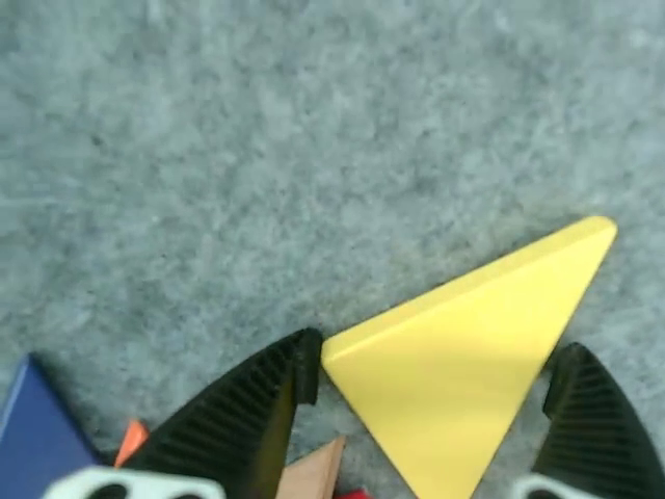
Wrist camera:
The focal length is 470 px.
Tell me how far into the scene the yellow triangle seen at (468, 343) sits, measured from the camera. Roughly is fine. approx. 0.10 meters
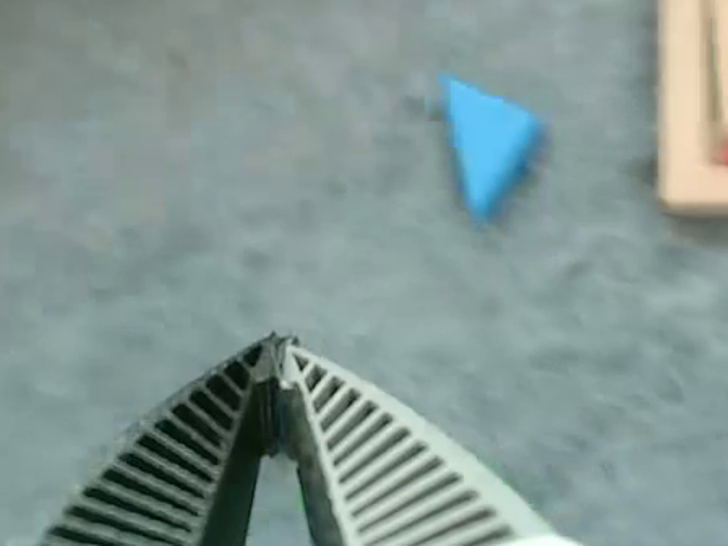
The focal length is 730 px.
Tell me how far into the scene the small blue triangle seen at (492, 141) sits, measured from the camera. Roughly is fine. approx. 0.21 meters
